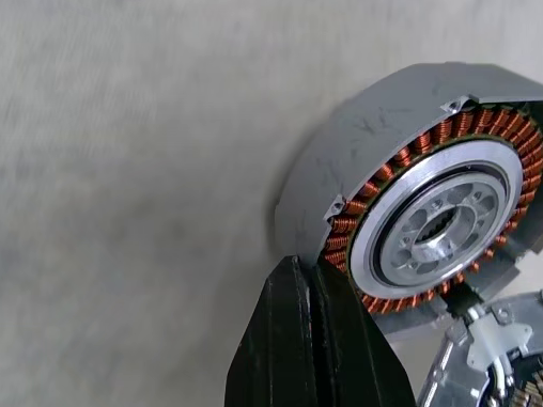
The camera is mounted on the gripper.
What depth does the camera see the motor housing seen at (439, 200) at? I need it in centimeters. 10.5 cm
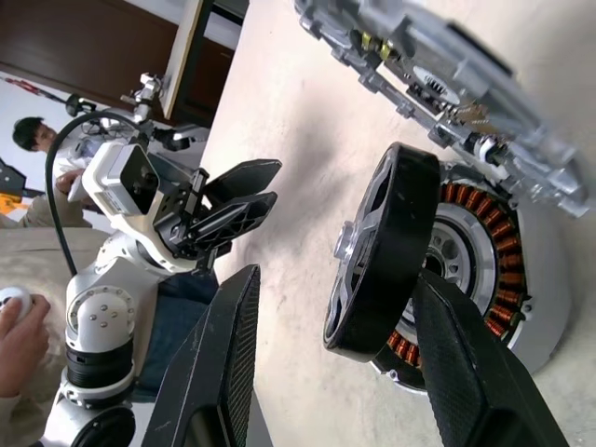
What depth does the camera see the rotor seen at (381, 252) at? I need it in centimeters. 9.2 cm
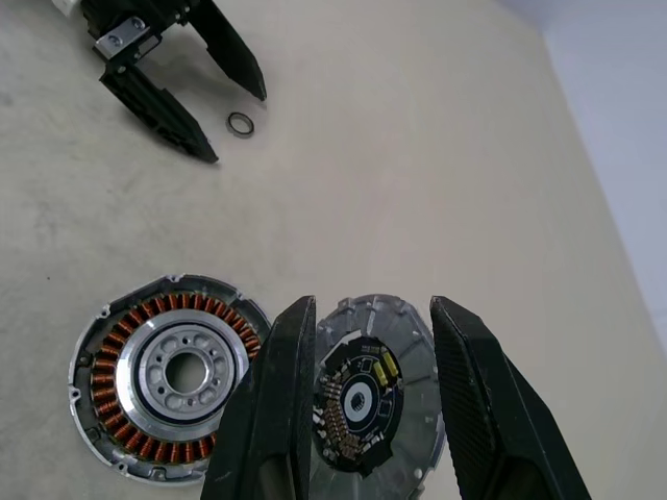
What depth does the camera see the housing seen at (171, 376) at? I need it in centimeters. 18.5 cm
